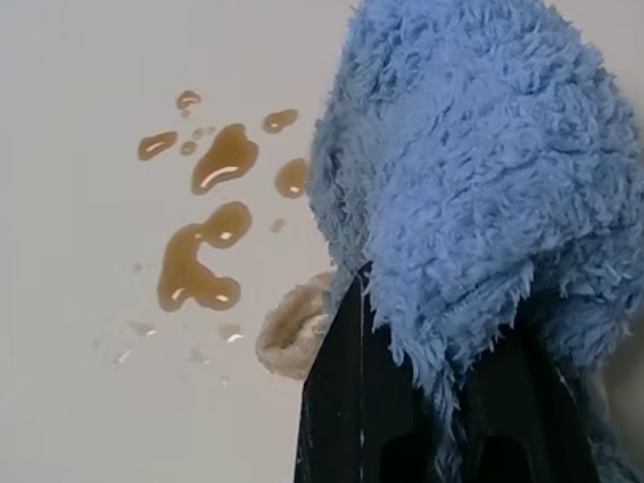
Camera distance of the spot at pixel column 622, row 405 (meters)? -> 0.114 m.
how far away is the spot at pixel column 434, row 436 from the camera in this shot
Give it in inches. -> 3.2 in.
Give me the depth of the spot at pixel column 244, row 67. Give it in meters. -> 0.196 m.
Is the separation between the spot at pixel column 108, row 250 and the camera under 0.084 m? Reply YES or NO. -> NO.
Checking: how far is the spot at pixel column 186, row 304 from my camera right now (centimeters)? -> 16.5 cm.
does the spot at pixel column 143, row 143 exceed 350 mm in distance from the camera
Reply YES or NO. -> NO.
